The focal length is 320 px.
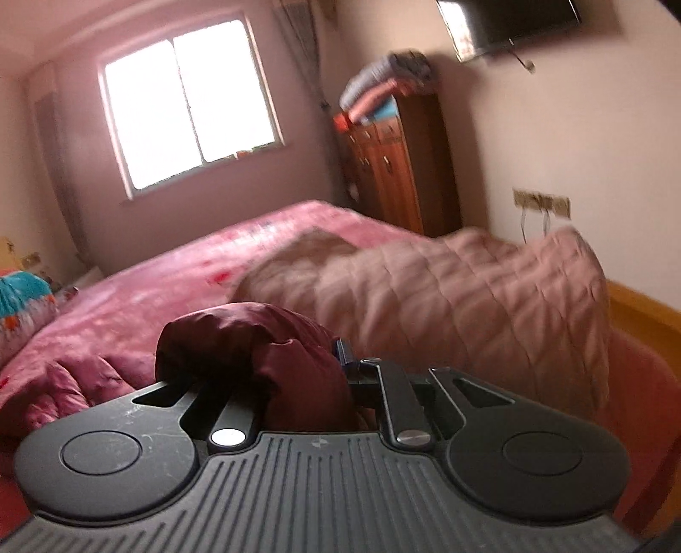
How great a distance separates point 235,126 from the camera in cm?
217.0

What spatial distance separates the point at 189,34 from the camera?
1786 mm

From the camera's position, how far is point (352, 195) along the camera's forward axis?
2.365 metres

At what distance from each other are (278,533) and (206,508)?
0.013 m

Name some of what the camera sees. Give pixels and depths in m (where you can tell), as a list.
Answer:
- folded tan quilted blanket [447,294]
- pink bed [179,277]
- jacket [256,353]: 0.077 m

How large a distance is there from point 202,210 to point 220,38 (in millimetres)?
1517

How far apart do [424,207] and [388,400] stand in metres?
1.641

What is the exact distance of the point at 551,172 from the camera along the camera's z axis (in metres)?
1.011

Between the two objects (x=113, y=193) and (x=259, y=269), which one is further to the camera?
(x=113, y=193)

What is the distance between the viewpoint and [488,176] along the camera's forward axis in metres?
1.366

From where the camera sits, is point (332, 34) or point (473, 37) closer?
point (473, 37)

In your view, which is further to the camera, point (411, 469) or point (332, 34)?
point (332, 34)

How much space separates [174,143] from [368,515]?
8.659 ft

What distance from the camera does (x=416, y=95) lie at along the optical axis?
139.2 centimetres

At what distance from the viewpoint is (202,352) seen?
76 mm

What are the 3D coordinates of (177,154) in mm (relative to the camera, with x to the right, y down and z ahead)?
(-1272, -981, 2084)

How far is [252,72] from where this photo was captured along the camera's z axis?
6.791 feet

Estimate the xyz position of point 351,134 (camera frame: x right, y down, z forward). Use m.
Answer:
(0.084, -0.961, 1.924)
